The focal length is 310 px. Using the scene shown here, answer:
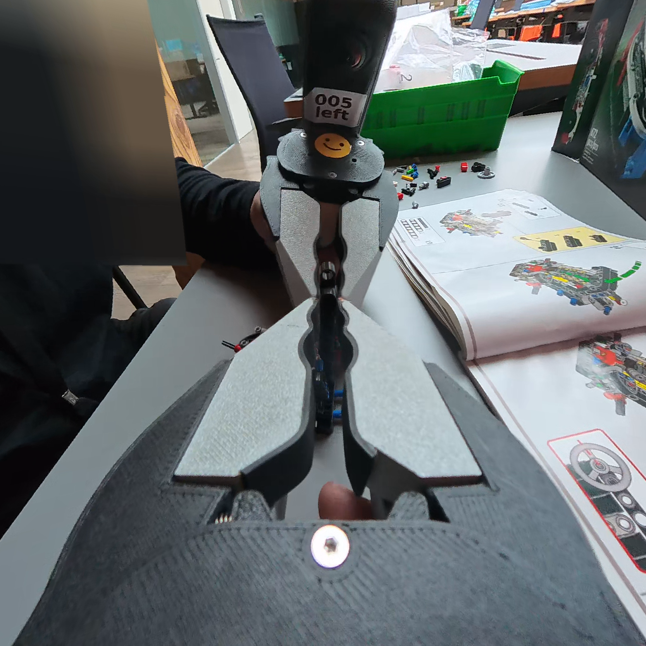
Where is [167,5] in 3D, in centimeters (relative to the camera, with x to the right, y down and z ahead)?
(-167.3, -345.2, 353.3)

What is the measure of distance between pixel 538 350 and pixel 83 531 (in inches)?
9.87

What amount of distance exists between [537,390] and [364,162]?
18.8cm

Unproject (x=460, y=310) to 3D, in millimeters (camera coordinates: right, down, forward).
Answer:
(99, -9, 221)

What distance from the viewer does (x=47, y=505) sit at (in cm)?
19.0

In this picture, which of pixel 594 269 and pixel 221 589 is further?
pixel 594 269

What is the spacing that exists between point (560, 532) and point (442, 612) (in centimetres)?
2.9

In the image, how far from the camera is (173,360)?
269mm

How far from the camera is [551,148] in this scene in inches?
19.97

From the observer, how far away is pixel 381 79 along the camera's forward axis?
0.574m

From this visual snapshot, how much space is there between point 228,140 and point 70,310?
4.820 m

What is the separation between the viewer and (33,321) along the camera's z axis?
0.263 metres

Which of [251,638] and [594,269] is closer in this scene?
[251,638]

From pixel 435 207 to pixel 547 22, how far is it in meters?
4.881

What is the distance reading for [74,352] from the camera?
0.979 ft

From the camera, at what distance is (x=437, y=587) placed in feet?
0.144

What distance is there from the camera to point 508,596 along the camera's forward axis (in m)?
0.043

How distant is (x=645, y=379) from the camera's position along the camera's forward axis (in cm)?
18.5

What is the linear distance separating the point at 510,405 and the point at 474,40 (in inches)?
29.11

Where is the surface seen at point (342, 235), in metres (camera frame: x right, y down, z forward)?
(0.013, -0.053, 0.192)
